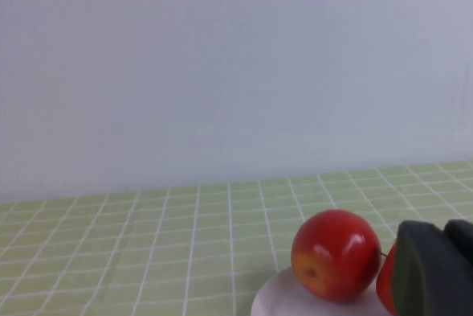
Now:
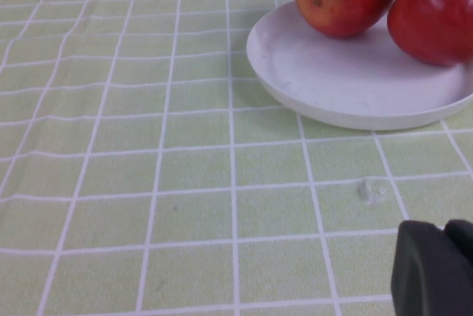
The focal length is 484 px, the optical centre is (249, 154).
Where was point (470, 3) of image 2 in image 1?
hidden
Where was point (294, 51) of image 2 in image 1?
[295, 315]
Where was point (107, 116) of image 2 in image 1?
out of view
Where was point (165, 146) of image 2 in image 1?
out of view
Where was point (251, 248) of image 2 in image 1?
out of view
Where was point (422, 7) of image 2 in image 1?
hidden
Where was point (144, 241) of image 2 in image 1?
out of view
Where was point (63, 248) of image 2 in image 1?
out of view
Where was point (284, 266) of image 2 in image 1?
out of view
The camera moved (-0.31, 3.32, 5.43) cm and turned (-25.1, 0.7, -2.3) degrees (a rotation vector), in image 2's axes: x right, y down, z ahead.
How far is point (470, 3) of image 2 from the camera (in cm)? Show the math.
In image 1: hidden, so can't triangulate
Depth by eye ≈ 32.2 cm
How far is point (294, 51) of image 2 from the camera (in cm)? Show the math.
In image 1: (295, 315)
Lens distortion: small
With the camera's turn undone = (295, 315) rotated by (25.1, -0.7, 2.3) degrees = (285, 99)
Parallax in y = 99 - 51 = 48 px
Pixels from centre = 99 - 154 = -55 px
Depth = (focal length * move down - pixels from centre * move ahead) / parallax = (484 * 3.32 - (-55) * 5.43) / 48 = (1606.88 - (-298.65)) / 48 = 1905.53 / 48 = 39.7 cm
